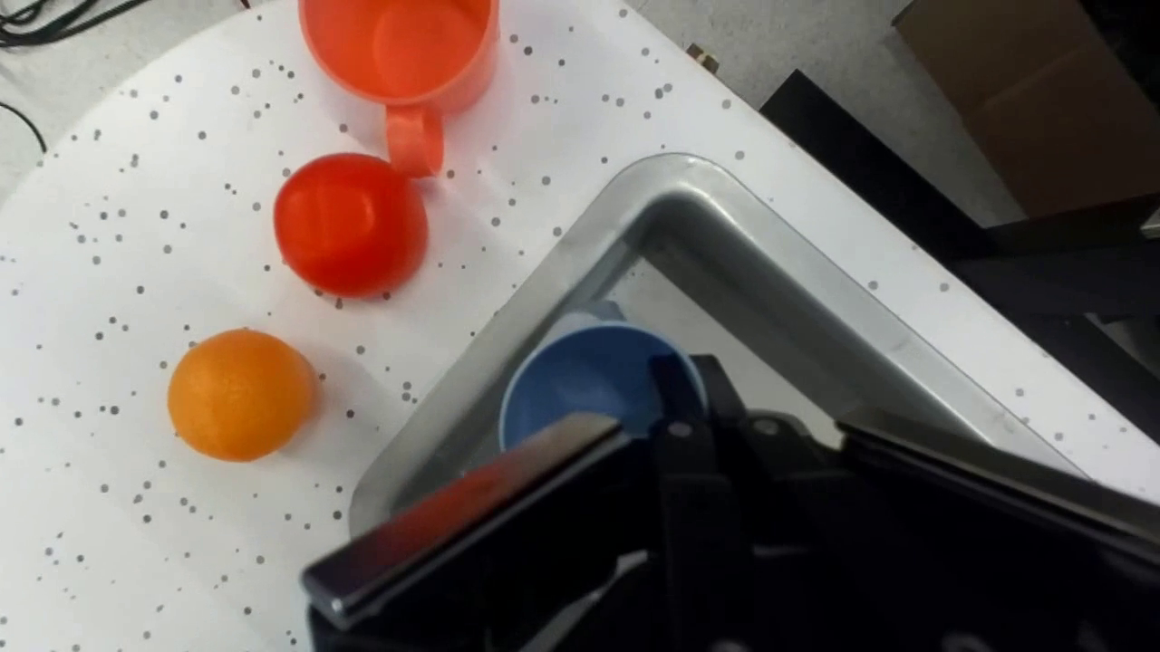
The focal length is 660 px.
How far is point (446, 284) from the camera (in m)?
0.231
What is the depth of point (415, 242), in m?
0.208
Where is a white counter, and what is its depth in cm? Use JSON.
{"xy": [109, 506], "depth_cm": 23.7}
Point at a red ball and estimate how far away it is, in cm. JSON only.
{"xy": [350, 225], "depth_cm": 19.6}
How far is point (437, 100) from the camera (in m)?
0.202
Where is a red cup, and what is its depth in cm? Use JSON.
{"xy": [399, 45], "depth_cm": 22.4}
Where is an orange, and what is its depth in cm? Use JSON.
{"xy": [237, 394], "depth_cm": 20.2}
